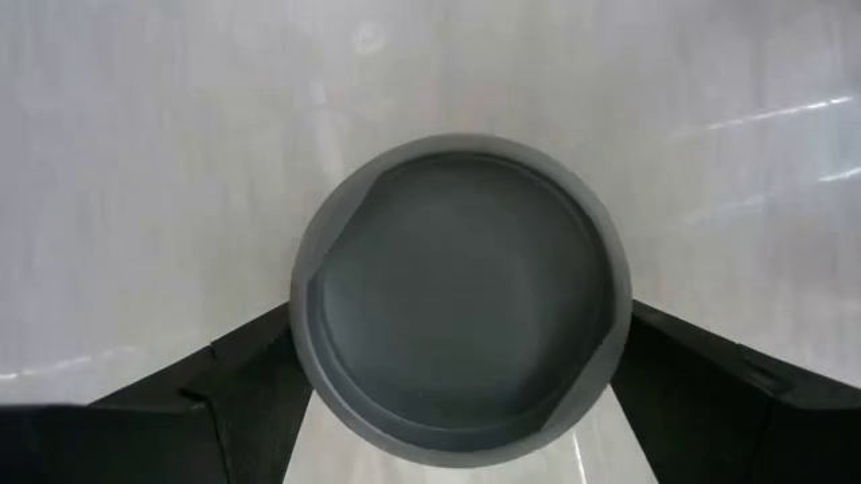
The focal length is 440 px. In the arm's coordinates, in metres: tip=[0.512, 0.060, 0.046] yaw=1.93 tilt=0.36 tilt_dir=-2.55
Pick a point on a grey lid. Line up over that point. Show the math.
Grey lid: pixel (462, 296)
Where the gripper would land: (469, 315)
Gap right in the picture ≈ -0.002 m
Gap up in the picture ≈ 0.007 m
Picture right, in the arm's axes = (cos(yaw), sin(yaw)) = (cos(1.93), sin(1.93)) = (-0.352, 0.936)
Picture up, in the arm's axes = (-sin(yaw), cos(yaw)) = (-0.936, -0.352)
Move = gap right × picture right + gap up × picture up = -0.002 × (-0.352, 0.936) + 0.007 × (-0.936, -0.352) = (-0.006, -0.004) m
Goal = tip + move = (0.512, 0.060) + (-0.006, -0.004) = (0.506, 0.056) m
Distance to move = √((-0.006)² + (-0.004)²) = 0.007 m
Lined up before the move (within 0.02 m)? 0.007 < 0.02, so yes
